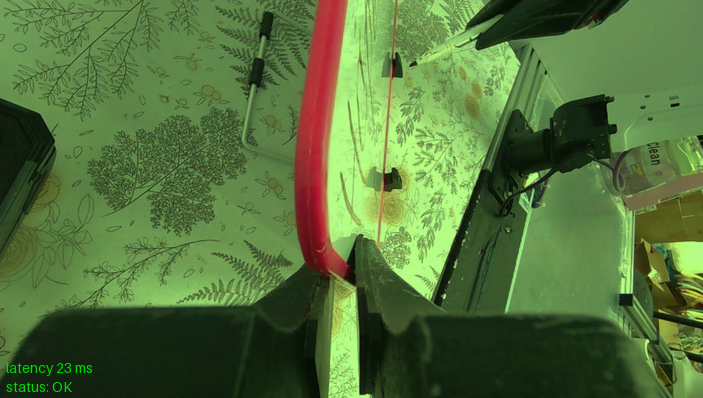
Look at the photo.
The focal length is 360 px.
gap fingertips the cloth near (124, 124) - 0.213 m
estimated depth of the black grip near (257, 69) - 0.329 m
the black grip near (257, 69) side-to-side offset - 0.087 m to the left
